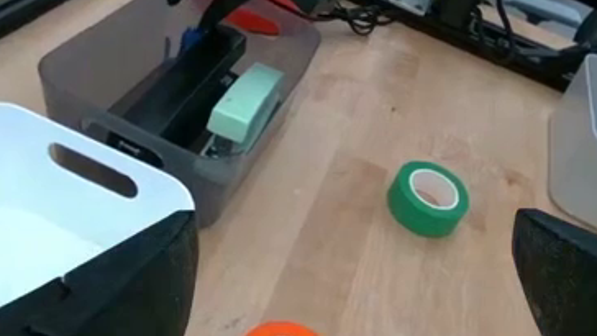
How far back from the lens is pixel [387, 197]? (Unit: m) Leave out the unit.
0.439
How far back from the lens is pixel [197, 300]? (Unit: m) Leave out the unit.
0.331
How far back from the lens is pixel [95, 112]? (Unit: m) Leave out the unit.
0.314
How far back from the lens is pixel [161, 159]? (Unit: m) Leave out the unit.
0.314
